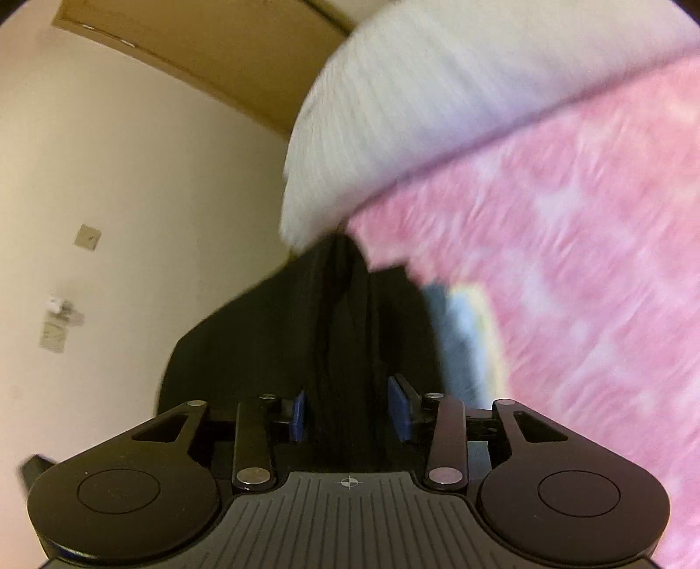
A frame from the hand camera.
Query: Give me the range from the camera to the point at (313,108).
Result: The camera is 69.7 cm from the point at (313,108).
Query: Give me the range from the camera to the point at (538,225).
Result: The camera is 35.7 cm from the point at (538,225).
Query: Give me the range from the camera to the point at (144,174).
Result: The camera is 116.8 cm from the point at (144,174).
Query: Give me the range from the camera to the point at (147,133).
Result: The camera is 122.2 cm from the point at (147,133).
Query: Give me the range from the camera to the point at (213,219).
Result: The camera is 139.5 cm from the point at (213,219).
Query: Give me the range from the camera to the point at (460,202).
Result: The camera is 46.3 cm from the point at (460,202).
